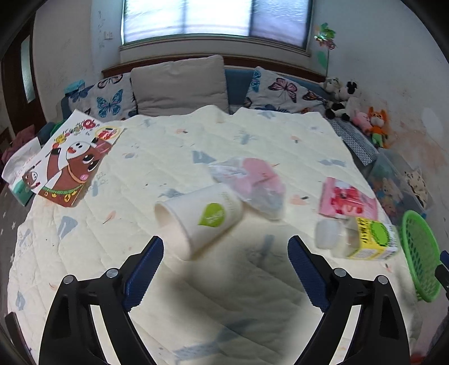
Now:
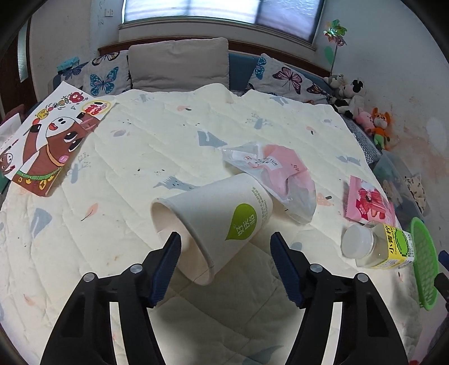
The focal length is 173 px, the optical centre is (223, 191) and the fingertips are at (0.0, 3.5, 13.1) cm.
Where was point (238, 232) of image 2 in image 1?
[208, 221]
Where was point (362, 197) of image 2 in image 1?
[336, 194]
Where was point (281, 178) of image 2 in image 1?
[248, 184]
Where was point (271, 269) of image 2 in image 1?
[246, 255]
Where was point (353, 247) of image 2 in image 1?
[323, 238]
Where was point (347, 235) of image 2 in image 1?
[319, 229]
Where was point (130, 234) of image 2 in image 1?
[140, 231]
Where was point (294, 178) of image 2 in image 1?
[264, 183]
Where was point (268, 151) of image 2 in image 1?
[244, 164]
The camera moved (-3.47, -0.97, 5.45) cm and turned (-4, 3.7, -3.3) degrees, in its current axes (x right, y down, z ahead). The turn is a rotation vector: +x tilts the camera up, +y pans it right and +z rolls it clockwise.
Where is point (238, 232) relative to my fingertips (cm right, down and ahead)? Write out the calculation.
In image 1: (208, 221)
Lens distortion: small
Without the rotation = (208, 221) rotated by (4, -3.7, 3.3) degrees = (196, 208)
Shift in x = 196 - 238 = -42 px
Pixels from centre = 196 - 223 = -27 px
Depth = (focal length * move right - pixels from centre * move ahead) / shift = (173 * (-3.47) - (-27) * 5.45) / (-42) = (-600.31 - (-147.15)) / (-42) = -453.16 / (-42) = 10.8 cm
Right of the camera = (x - centre x) * depth / focal length = (238 - 223) * 10.8 / 173 = 0.9 cm
Down from the camera = (y - centre y) * depth / focal length = (232 - 191) * 10.8 / 173 = 2.6 cm
From the fingertips = (right, down, depth) - fingertips = (0.9, 2.6, 10.8) - (0.0, 3.5, 13.1) = (0.9, -0.9, -2.3) cm
Between the fingers? maybe
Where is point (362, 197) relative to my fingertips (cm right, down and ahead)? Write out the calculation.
In image 1: (336, 194)
Lens distortion: too large to triangulate
Depth by eye: about 18.8 cm
Right of the camera: about 19.8 cm
Down from the camera: about 0.9 cm
From the fingertips = (right, down, depth) - fingertips = (19.8, 0.9, 18.8) - (0.0, 3.5, 13.1) = (19.8, -2.6, 5.7) cm
Between the fingers? no
